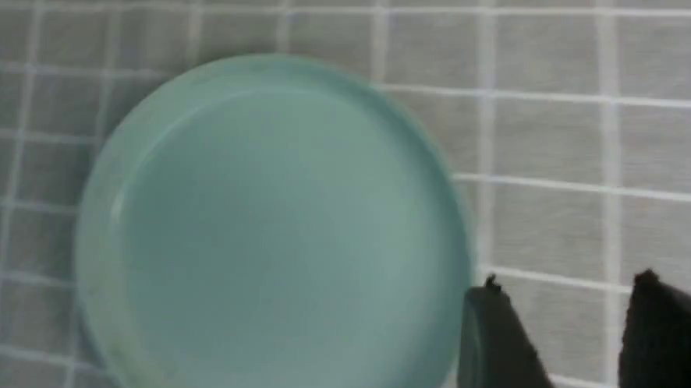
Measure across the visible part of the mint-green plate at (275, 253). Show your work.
Real size ≈ 19.2 cm
Opposite edges: (76, 245), (469, 245)
Size in pixels = 469 - 76 = 393 px
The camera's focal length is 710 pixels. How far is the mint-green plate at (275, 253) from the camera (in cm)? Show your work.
Distance = focal length × real size / size in pixels = 710 × 19.2 / 393 = 34.7 cm
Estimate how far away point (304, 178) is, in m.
0.328
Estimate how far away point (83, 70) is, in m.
0.384
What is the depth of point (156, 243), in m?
0.348
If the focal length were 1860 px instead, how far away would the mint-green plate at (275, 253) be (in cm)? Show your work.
Distance = focal length × real size / size in pixels = 1860 × 19.2 / 393 = 90.9 cm
